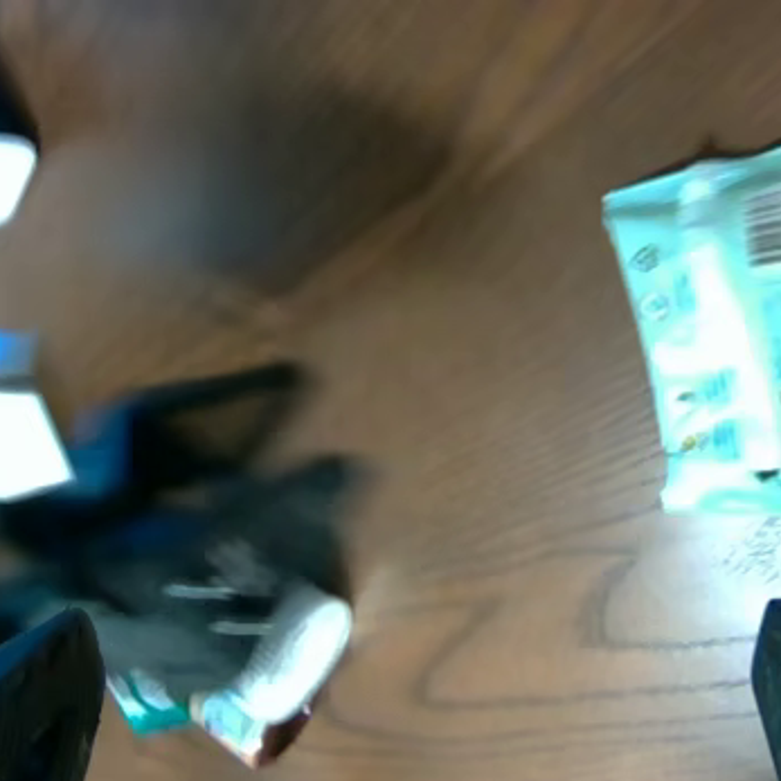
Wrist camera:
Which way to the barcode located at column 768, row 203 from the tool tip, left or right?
Should be right.
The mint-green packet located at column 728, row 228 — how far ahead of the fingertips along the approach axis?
19.2 centimetres ahead.
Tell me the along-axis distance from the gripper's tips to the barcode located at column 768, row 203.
Still 18.9 centimetres.
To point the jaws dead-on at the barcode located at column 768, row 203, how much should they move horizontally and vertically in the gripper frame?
It's 12.3 centimetres right and 2.9 centimetres up.
